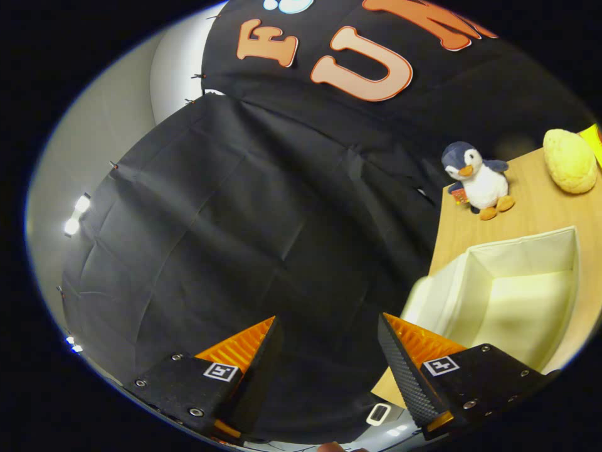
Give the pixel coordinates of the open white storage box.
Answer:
(510, 295)

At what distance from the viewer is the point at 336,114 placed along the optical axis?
74.6cm

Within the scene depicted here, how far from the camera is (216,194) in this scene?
0.815 meters

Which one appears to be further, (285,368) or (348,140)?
(348,140)

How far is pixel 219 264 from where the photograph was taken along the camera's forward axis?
748mm

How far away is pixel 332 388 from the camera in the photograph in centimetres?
64.2

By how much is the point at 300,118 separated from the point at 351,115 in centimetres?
25.3

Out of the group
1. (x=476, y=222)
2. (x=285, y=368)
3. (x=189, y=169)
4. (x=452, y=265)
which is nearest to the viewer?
(x=452, y=265)

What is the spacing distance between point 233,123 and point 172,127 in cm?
39.6

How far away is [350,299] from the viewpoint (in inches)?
30.28

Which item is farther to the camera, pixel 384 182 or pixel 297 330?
pixel 384 182

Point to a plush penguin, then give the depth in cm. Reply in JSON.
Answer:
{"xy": [478, 179], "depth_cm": 33.9}

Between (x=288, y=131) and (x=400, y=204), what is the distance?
647mm

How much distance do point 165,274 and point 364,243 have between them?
0.859m

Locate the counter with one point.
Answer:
(547, 208)

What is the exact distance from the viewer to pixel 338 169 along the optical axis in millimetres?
864

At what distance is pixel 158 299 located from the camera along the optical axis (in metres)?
0.675

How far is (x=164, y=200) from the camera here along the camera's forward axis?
0.780m

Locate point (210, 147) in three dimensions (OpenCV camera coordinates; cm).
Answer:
(-45.0, -43.5, 86.7)

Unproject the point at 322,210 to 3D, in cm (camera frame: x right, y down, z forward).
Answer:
(8.8, -7.3, 84.7)
